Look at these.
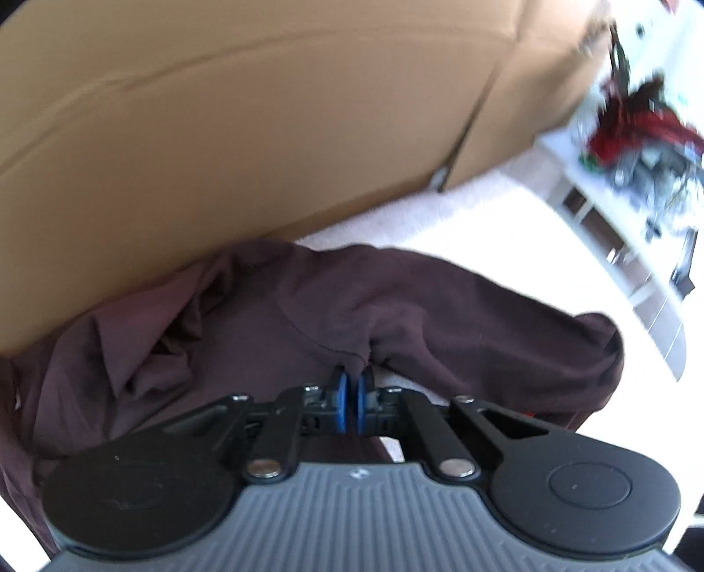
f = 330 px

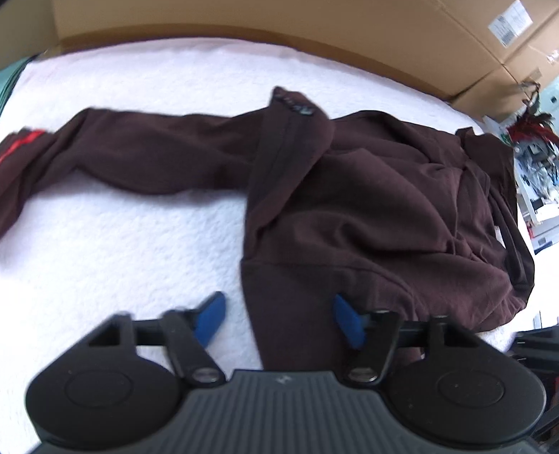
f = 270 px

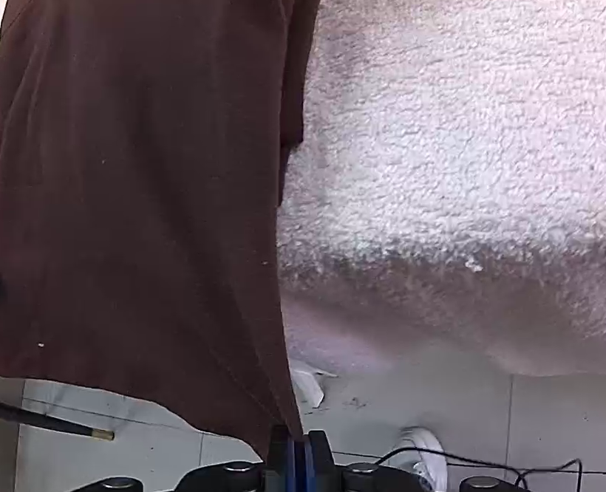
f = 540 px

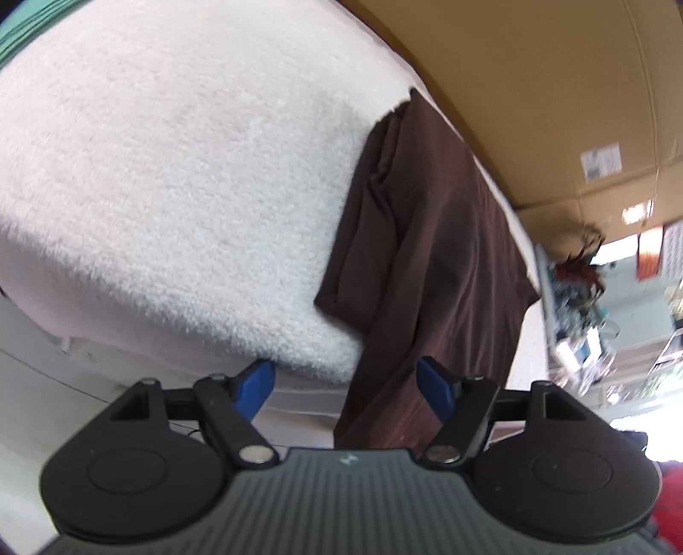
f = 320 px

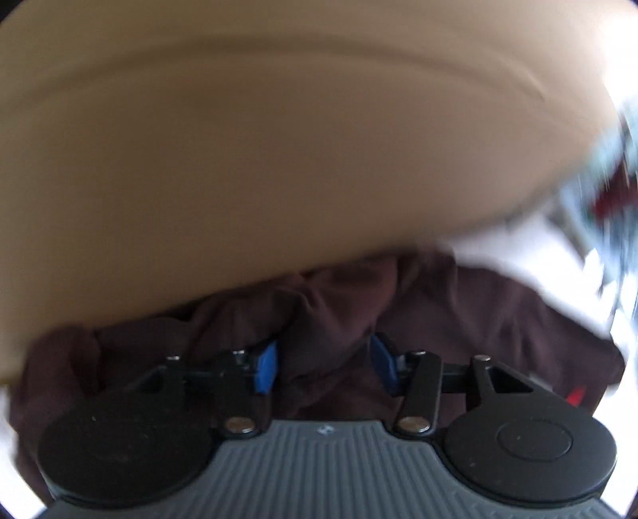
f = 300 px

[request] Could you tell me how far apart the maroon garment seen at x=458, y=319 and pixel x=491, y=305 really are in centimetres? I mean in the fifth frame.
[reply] Roughly 3.3cm
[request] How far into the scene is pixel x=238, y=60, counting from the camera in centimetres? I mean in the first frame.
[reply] Roughly 9.5cm
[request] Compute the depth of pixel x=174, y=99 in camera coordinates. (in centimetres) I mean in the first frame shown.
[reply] Roughly 9.3cm
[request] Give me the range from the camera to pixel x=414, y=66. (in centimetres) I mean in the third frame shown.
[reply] Roughly 16.2cm
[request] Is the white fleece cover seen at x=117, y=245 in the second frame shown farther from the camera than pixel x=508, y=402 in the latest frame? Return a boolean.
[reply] True
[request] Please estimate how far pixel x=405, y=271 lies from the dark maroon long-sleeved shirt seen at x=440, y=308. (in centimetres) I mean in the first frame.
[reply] Roughly 3.0cm
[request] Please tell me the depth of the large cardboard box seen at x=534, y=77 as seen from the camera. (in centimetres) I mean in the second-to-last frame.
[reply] Roughly 33.5cm
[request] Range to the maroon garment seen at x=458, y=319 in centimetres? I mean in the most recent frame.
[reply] Roughly 16.6cm
